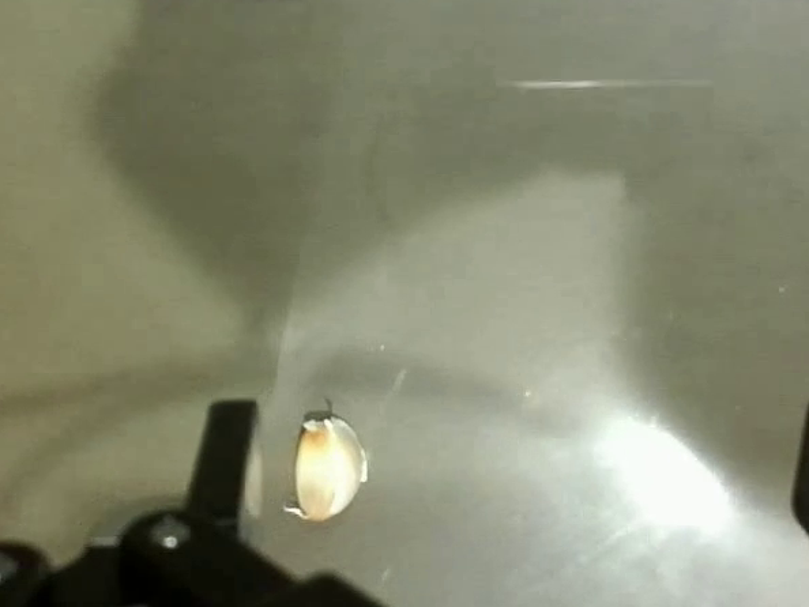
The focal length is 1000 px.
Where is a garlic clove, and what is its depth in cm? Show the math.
Position in the image: (330, 468)
Edges: (321, 521), (339, 415)
Apparent size = √((339 - 321)² + (521 - 415)²) = 108 px
Physical size ≈ 3.2 cm
Distance = focal length × physical size / apparent size = 1000 × 3.2 / 108 = 29.6 cm
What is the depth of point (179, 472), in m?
0.31
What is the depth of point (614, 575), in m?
0.29
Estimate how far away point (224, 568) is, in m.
0.11
